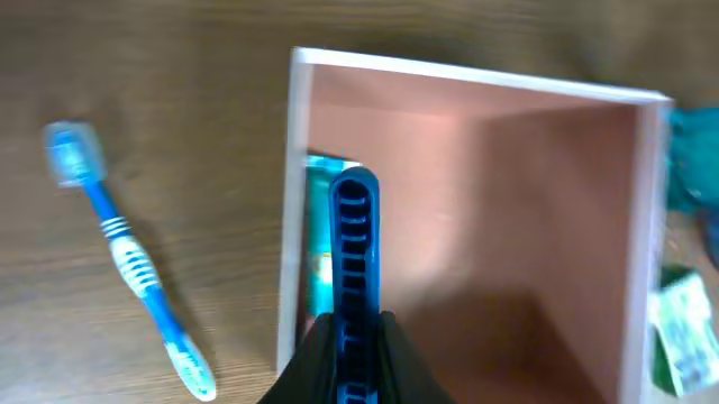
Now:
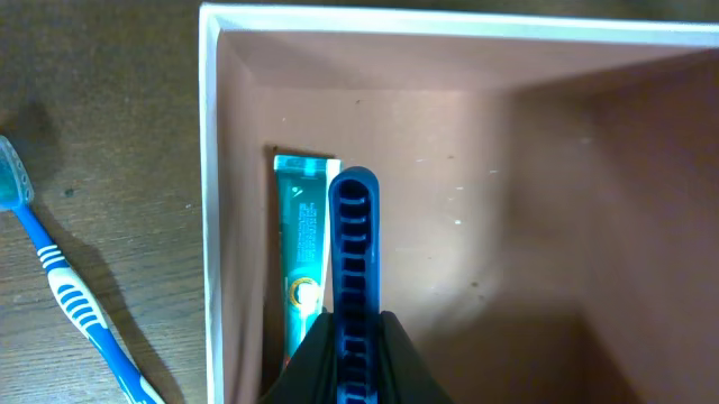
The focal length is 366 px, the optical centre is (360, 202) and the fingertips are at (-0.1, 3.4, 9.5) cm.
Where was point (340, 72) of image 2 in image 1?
[376, 96]
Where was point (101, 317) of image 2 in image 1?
[155, 280]
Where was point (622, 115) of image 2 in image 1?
[567, 142]
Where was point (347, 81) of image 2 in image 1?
[374, 103]
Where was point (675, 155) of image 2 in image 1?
[602, 173]
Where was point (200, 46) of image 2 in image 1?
[291, 73]
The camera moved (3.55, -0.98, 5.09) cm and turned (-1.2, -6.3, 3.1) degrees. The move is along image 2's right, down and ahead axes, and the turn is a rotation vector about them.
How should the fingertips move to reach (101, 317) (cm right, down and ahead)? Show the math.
In image 1: (155, 280)
Lens distortion: small
With the camera's turn undone = (155, 280) rotated by (1.2, 6.3, -3.1) degrees = (210, 277)
Parallax in x = 210 − 101 = 109 px
Pixels from centre = 210 − 360 = -150 px
Depth = (focal length × move right − pixels from centre × move ahead) ÷ parallax = (366 × 3.55 − (-150) × 5.09) ÷ 109 = (1299.3 − (-763.5)) ÷ 109 = 2062.8 ÷ 109 = 18.9 cm
Right of the camera ≈ -13.6 cm
Down from the camera ≈ 6.0 cm
From the fingertips = (right, down, depth) − fingertips = (-13.6, 6.0, 18.9) − (-0.1, 3.4, 9.5) = (-13.5, 2.6, 9.4) cm
Between the fingers? no
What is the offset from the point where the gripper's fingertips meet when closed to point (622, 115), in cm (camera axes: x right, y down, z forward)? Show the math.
In image 1: (567, 142)
Lens distortion: small
With the camera's turn undone = (567, 142) rotated by (1.2, 6.3, -3.1) degrees = (621, 116)
Parallax in x = 621 − 622 = -1 px, too small to triangulate
Estimated depth ≈ 18.6 cm
Right of the camera ≈ 13.5 cm
Down from the camera ≈ -4.5 cm
From the fingertips = (right, down, depth) − fingertips = (13.5, -4.5, 18.6) − (-0.1, 3.4, 9.5) = (13.6, -7.9, 9.1) cm
Between the fingers? no
